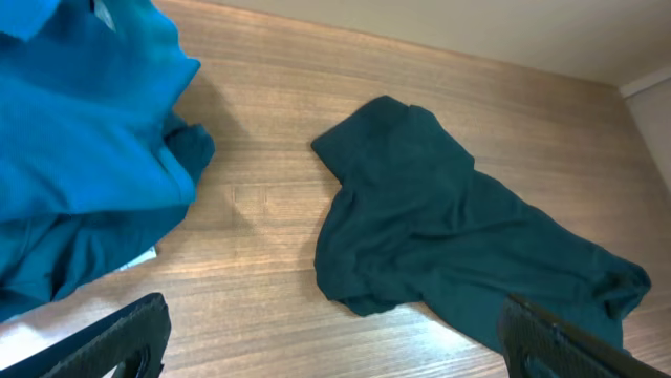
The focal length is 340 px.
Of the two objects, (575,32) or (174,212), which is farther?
(575,32)

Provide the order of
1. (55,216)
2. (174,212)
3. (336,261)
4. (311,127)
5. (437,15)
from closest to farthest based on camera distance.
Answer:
(55,216) < (174,212) < (336,261) < (311,127) < (437,15)

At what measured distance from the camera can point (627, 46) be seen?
2.270ft

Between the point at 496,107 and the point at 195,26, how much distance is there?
52.8 cm

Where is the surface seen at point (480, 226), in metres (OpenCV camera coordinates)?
(0.215, 0.054, 0.505)

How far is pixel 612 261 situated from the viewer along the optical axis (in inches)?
22.47

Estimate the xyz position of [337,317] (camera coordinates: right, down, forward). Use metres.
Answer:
(0.001, 0.146, 0.389)

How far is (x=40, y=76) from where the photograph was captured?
21.2 cm

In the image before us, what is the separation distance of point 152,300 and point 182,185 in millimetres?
177

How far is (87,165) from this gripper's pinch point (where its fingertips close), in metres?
0.22

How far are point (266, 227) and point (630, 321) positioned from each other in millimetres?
627

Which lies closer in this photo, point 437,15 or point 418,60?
point 437,15

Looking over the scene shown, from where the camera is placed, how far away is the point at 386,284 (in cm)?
42.3

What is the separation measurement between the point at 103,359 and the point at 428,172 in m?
0.46

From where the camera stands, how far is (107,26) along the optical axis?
243mm

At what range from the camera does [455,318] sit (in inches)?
17.34

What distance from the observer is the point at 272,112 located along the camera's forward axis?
1.490ft

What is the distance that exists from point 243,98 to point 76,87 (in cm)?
23.3

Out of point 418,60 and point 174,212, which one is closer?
point 174,212

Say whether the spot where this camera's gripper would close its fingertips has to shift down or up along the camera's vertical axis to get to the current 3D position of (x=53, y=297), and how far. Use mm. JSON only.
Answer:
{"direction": "down", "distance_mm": 43}

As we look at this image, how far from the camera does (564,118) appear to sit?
71.1cm

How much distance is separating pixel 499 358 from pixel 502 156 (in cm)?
32.6

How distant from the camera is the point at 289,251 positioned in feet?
1.30

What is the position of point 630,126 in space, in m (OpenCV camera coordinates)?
(0.704, -0.151, 0.803)

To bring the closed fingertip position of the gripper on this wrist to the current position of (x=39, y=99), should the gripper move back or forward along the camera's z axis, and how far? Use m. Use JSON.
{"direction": "forward", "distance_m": 0.111}

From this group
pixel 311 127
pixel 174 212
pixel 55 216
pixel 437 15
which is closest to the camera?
pixel 55 216

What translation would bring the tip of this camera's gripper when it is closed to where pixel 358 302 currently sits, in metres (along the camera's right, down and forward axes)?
(0.027, 0.100, 0.308)
